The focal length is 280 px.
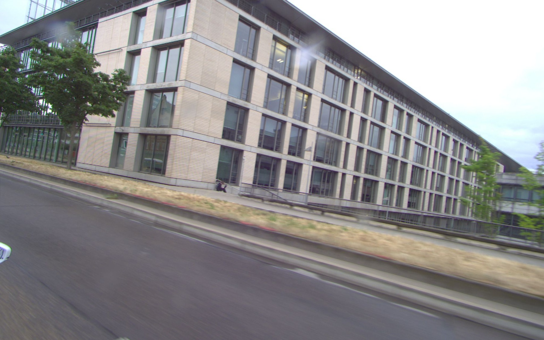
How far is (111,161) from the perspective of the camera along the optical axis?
2566 cm

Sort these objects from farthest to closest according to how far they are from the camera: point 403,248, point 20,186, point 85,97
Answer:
point 85,97 → point 20,186 → point 403,248

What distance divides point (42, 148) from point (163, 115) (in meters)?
21.6

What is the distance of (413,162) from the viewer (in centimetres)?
4465

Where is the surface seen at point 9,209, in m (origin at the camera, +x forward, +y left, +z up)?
(6.48, 6.12, -0.70)

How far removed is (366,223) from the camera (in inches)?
572

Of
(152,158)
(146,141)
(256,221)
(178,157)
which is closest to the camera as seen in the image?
(256,221)

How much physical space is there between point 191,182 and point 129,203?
545 inches

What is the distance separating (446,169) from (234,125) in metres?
46.0

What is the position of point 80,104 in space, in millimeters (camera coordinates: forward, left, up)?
(18441, 12709, 4636)

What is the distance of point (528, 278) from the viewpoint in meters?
5.29

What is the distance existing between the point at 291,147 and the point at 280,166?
399cm

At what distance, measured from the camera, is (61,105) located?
18.3m

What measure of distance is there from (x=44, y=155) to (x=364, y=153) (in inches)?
1548

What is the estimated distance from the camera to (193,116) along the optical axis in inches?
867

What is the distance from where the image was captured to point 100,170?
26342 millimetres

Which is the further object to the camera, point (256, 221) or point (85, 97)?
point (85, 97)

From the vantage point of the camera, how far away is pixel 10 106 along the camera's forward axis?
27148mm

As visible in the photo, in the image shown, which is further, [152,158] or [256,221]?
[152,158]

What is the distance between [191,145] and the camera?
869 inches

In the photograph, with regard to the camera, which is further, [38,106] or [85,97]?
[38,106]

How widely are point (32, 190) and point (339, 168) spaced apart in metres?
28.8

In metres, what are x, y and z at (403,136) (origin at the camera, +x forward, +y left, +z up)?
(42.39, -19.81, 5.98)
